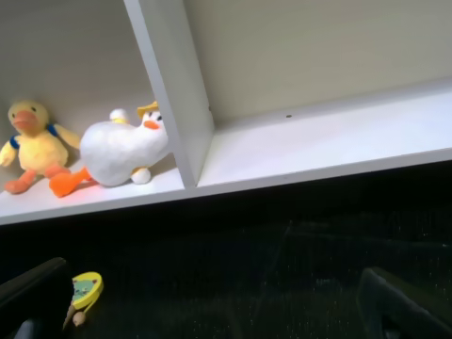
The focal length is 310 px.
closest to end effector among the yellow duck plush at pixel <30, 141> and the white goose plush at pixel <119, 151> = the white goose plush
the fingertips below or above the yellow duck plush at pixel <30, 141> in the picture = below
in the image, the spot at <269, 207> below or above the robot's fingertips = above
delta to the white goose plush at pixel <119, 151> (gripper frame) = left 4.5 inches, down 2.6 inches, forward 9.3 inches
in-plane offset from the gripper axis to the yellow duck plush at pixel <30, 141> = left 10.8 inches, down 3.7 inches
